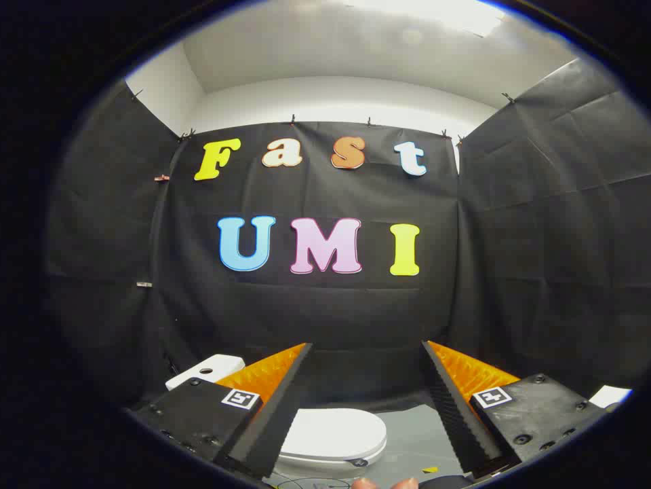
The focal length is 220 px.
### Could you figure out which of the point at x=272, y=185 and the booth wall @ x=350, y=312 is farther away?
The point at x=272, y=185.

### which is nearer, the point at x=472, y=278 or the point at x=398, y=220
The point at x=472, y=278.

### The point at x=521, y=147 is how far from the camera? Roughly is fine. Write numbers in words.
Six hundred seventeen millimetres.

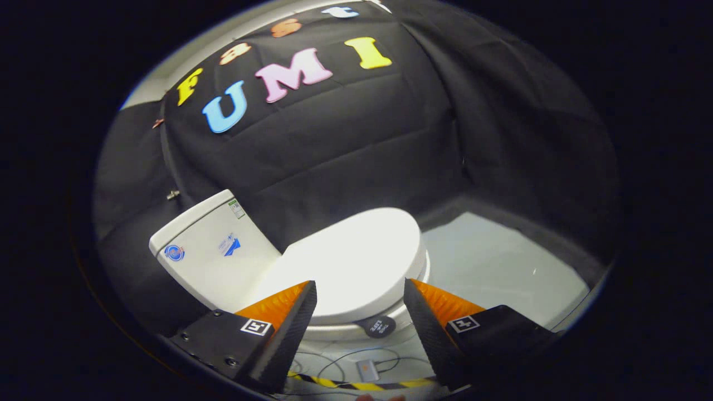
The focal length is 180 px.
### Could you figure out which of the point at x=442, y=229 and the cistern @ x=214, y=253 is farther away?
The point at x=442, y=229.

### which is nearer, the point at x=463, y=183 or the point at x=459, y=240
The point at x=459, y=240.

### The point at x=244, y=226 is how far from the camera? Roughly is fine. Write numbers in words.
Four hundred eighty-one millimetres.

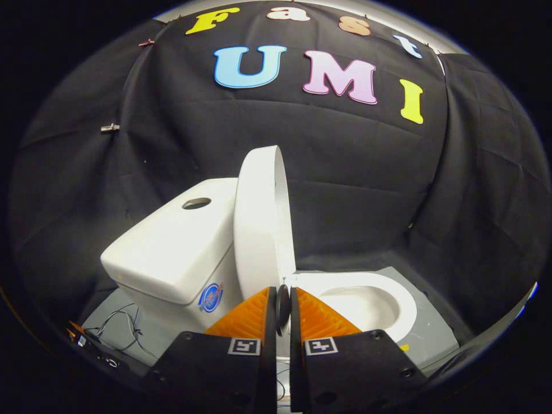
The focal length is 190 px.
### Could you figure out which of the blue round sticker @ x=211, y=296 and the point at x=361, y=107 is farther away?
The point at x=361, y=107.

### which is nearer, the tank @ x=173, y=241 or the point at x=377, y=210
The tank @ x=173, y=241.

### The point at x=286, y=87 is how far from the camera? Roughly is fine. Write numbers in words.
Six hundred forty-seven millimetres.

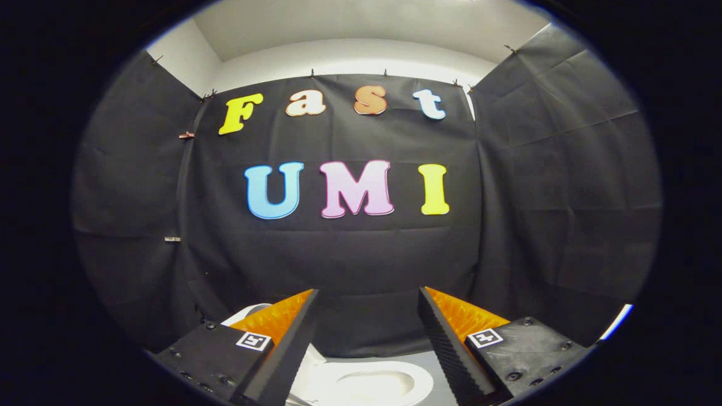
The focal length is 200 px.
### Could you figure out which of the point at x=334, y=61 and the point at x=413, y=327 is farther away?
The point at x=334, y=61.

### which is nearer, the point at x=401, y=64 or the point at x=217, y=143
The point at x=217, y=143.

### The point at x=347, y=113 is how far from the camera? Roughly is fine. Write numbers in words.
One thousand seventy-seven millimetres.

